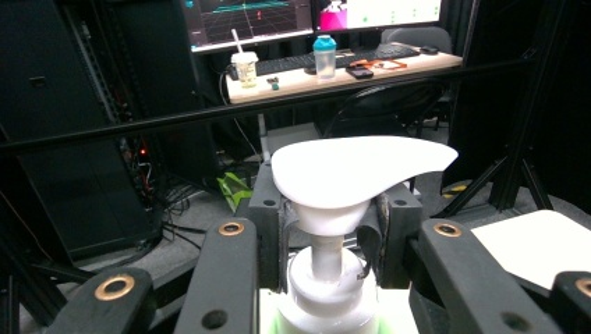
Question: So how far away from us is the spot at (460, 106) in this picture? Use millimetres. Just the number.
Answer: 1233

Question: So how far away from us is the spot at (587, 164) in this picture? Use millimetres. Just the number.
Answer: 1129

Question: So how far away from us is the spot at (427, 66) in this picture? Use millimetres. Just the number.
Answer: 1197

Question: So how far away from us is the spot at (438, 205) in this picture? Use millimetres. Just the number.
Answer: 1577

Question: So how far away from us is the spot at (187, 67) in this picture? Use millimetres. Just the number.
Answer: 1345

Question: So how far away from us is the spot at (18, 89) in this picture? Use millimetres. Just the number.
Answer: 1055

Question: does the spot at (81, 276) exceed 500 millimeters in distance from the camera
Answer yes or no.
Answer: yes

